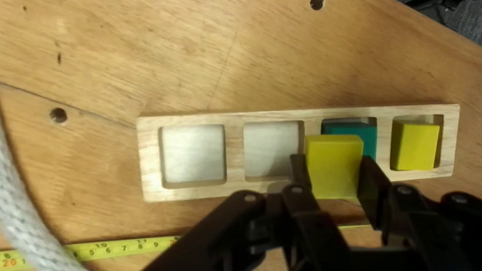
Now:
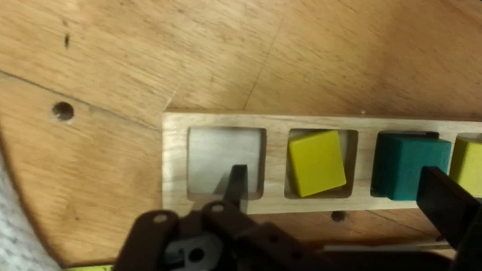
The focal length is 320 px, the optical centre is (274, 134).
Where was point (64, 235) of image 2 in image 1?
[63, 218]
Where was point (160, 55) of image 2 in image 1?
[135, 66]
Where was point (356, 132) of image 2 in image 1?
[302, 121]
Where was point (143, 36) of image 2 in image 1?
[120, 51]
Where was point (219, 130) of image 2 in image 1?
[185, 128]
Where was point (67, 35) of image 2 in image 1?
[59, 53]
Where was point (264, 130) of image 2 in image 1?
[223, 125]
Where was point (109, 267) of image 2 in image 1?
[101, 243]
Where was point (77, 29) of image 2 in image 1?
[67, 48]
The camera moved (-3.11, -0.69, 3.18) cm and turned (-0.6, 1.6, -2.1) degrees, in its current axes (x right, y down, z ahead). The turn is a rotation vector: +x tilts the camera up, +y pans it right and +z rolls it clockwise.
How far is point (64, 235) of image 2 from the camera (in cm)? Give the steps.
Match in image 1: (63, 218)
Lens distortion: small
Without the rotation = (63, 218) rotated by (0.6, -1.6, 2.1) degrees = (48, 208)
Disparity in y = 208 − 235 = -27 px
Pixels from centre = 208 − 134 = 74 px
Depth = (focal length × move down − pixels from centre × move ahead) ÷ disparity = (320 × (-0.69) − 74 × 3.18) ÷ (-27) = (-220.8 − 235.32) ÷ (-27) = -456.12 ÷ (-27) = 16.9 cm
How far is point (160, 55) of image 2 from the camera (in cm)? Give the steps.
Match in image 1: (135, 66)
Lens distortion: small
Without the rotation = (135, 66) rotated by (0.6, -1.6, 2.1) degrees = (127, 56)
Disparity in x = 127 − 160 = -33 px
Pixels from centre = 127 − 274 = -147 px
Depth = (focal length × move right − pixels from centre × move ahead) ÷ disparity = (320 × (-3.11) − (-147) × 3.18) ÷ (-33) = (-995.2 − (-467.46)) ÷ (-33) = -527.74 ÷ (-33) = 16.0 cm
